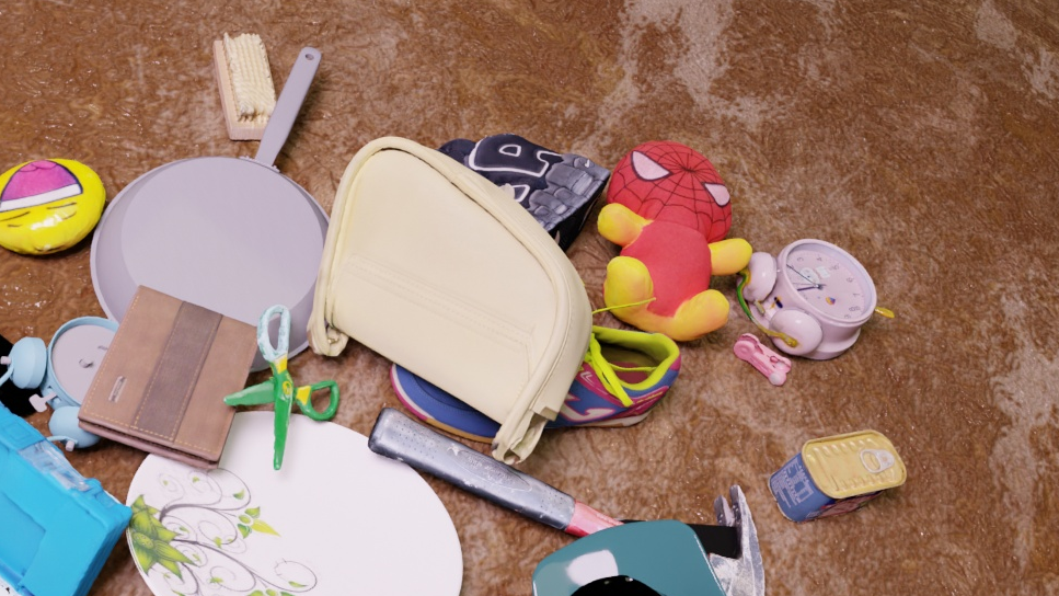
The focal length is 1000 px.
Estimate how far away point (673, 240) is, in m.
0.902
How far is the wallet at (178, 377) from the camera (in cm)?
70.7
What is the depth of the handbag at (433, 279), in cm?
76.7
